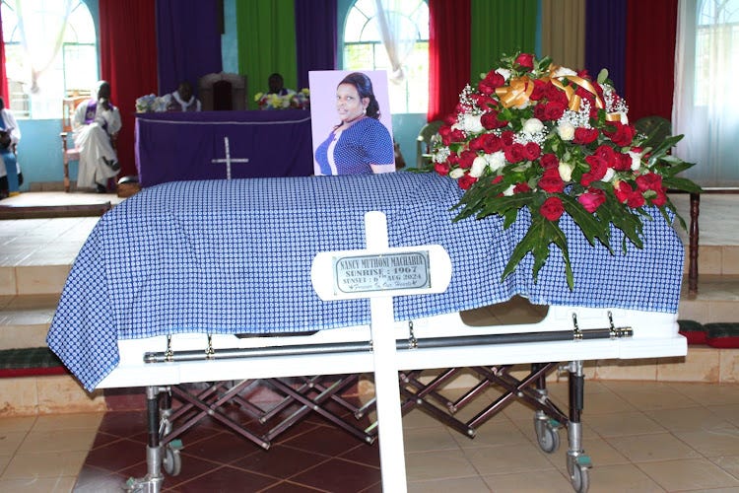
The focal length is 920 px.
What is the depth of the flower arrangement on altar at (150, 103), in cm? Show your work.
Opposite edges: (135, 104), (169, 102)
Actual span ≈ 40.9 cm
Span in the image = √((169 - 135)² + (104 - 102)²) = 34 px
Distance = focal length · actual span / span in the image = 920 · 40.9 / 34 = 1106.7 cm
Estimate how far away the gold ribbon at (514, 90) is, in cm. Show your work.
Opposite edges: (495, 92), (532, 92)
Actual span ≈ 11.9 cm
Span in the image = 532 - 495 = 37 px
Distance = focal length · actual span / span in the image = 920 · 11.9 / 37 = 295.9 cm
